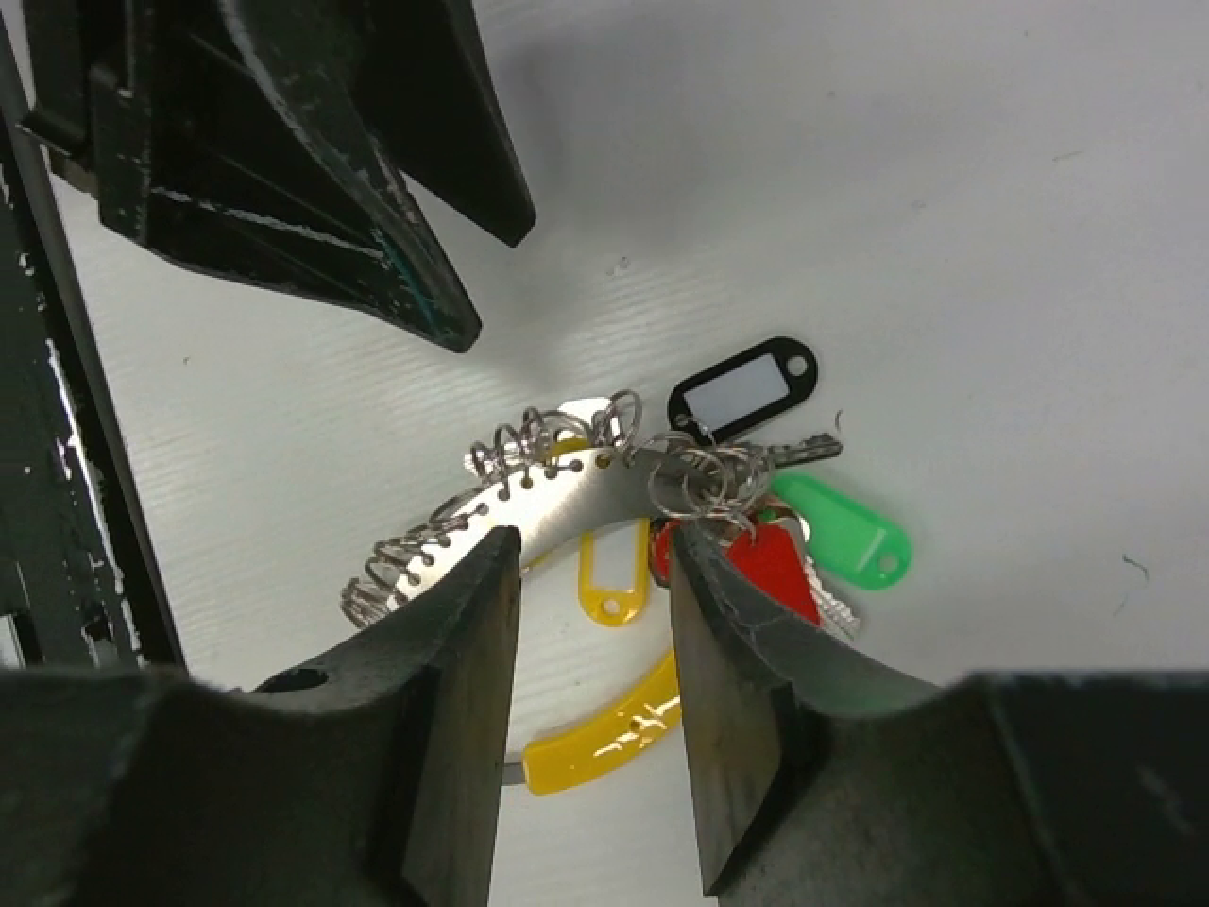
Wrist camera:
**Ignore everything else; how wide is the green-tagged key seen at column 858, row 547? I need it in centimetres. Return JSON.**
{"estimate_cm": 2.1}

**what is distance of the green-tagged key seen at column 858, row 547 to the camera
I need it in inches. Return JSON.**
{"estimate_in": 8.5}

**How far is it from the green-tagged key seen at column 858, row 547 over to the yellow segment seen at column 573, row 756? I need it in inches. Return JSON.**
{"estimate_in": 4.3}

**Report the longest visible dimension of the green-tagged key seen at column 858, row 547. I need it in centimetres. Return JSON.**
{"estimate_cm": 3.7}

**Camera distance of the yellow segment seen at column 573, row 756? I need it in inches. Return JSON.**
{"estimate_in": 9.1}

